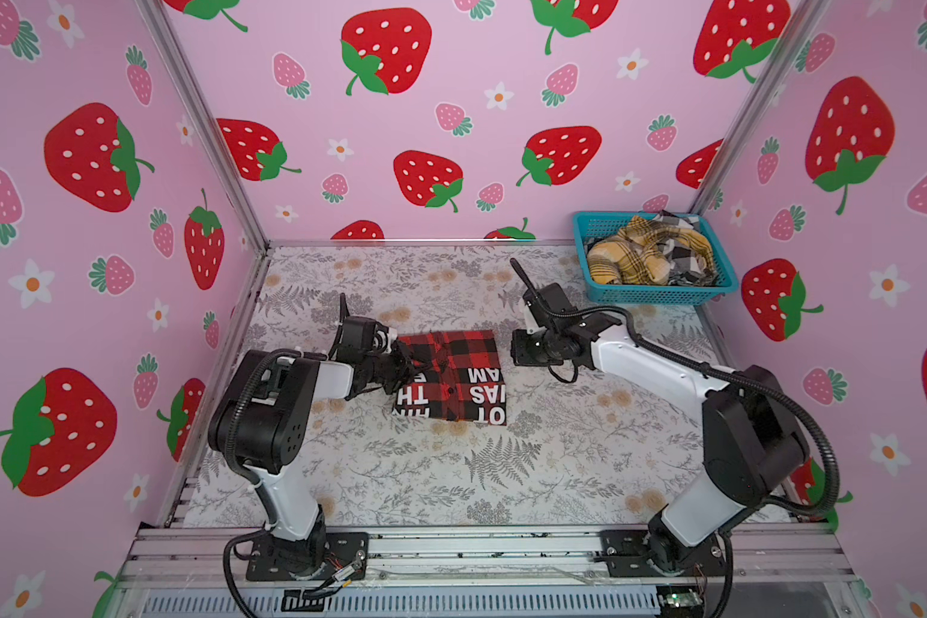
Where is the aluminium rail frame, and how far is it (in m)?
(549, 571), 0.742 m
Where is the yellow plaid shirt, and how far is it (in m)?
(642, 253), 1.076 m
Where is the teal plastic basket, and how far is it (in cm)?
(625, 254), 106.1 cm
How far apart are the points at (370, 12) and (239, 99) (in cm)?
34.8
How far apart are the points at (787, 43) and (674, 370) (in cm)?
75.4
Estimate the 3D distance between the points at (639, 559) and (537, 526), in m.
0.173
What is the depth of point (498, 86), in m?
0.940
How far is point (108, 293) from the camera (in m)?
0.715
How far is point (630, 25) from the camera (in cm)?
108.4
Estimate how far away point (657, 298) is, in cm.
106.9
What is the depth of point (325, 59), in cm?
89.0
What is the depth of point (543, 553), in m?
0.765
